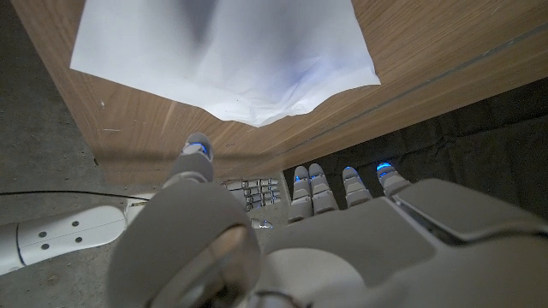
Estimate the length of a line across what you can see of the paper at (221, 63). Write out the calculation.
True size ~ 30.7 cm
Edge pixels: (71, 63), (372, 63)
Size in pixels = 372 - 71 = 301 px
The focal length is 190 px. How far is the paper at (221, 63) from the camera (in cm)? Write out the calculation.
Distance from the camera = focal length * true size / size in pixels = 190 * 30.7 / 301 = 19.4 cm
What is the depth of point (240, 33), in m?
0.172
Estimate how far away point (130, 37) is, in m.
0.158
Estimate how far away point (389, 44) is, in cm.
21.6
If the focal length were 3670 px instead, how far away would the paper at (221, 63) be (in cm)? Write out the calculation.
Distance from the camera = focal length * true size / size in pixels = 3670 * 30.7 / 301 = 374.3 cm
